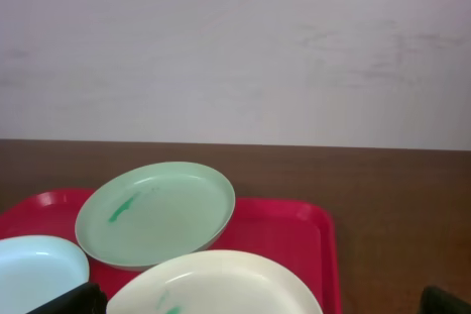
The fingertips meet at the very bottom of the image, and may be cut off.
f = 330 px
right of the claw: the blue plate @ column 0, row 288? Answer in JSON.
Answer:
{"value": false}
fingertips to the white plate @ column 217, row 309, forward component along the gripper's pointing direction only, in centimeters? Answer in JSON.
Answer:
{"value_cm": 14.8}
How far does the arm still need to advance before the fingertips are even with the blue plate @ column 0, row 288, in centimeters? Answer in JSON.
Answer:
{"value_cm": 17.6}
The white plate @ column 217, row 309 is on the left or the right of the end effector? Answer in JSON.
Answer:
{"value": "left"}
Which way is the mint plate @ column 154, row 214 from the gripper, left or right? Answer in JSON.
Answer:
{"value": "left"}
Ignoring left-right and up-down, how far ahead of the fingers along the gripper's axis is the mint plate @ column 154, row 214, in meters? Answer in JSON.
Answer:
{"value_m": 0.286}
